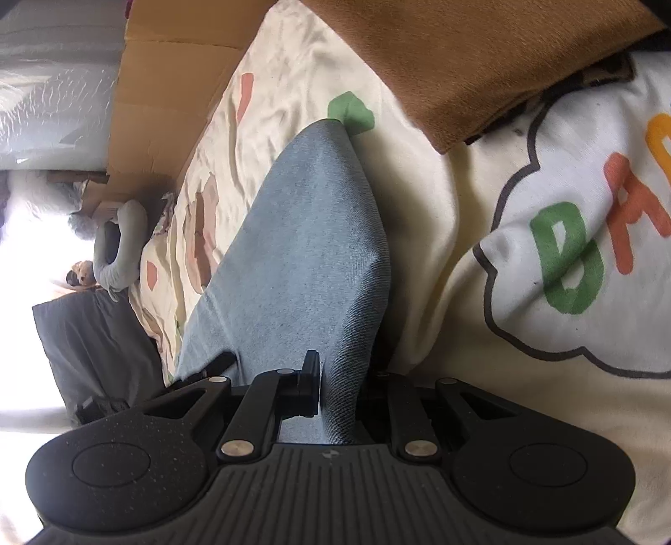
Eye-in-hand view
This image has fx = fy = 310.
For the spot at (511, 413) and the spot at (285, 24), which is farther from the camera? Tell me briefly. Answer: The spot at (285, 24), it's more distant.
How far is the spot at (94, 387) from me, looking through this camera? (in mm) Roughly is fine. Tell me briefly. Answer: Estimated at 695 mm.
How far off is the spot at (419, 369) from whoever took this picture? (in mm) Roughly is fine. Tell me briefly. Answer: The camera is 144 mm from the spot at (419, 369).
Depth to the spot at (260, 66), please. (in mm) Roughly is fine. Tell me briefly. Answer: 308 mm or so.
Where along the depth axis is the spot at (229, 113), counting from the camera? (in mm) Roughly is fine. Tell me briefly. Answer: That's 381 mm.
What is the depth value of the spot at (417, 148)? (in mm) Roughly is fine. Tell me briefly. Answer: Close to 147 mm.
